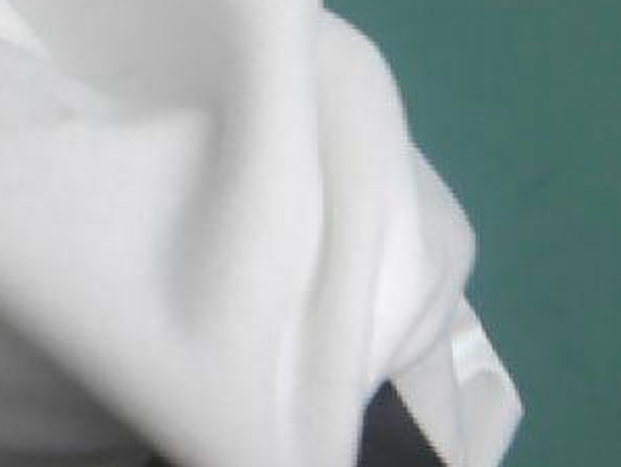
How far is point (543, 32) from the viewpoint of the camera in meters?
0.381

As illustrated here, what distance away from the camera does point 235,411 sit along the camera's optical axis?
0.289 feet

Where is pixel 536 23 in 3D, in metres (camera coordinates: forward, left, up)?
(0.381, -0.084, 0.078)

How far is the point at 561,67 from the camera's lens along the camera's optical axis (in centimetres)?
38.1

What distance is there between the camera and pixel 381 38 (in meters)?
0.366

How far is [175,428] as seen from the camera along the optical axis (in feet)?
0.287

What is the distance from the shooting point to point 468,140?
0.370m

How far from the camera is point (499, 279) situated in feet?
1.205

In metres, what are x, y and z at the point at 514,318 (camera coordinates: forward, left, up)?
(0.367, -0.071, -0.030)

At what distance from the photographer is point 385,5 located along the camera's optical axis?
0.367m

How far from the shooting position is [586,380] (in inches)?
14.57

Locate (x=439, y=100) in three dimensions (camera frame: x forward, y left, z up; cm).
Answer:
(36.8, -4.6, 4.8)
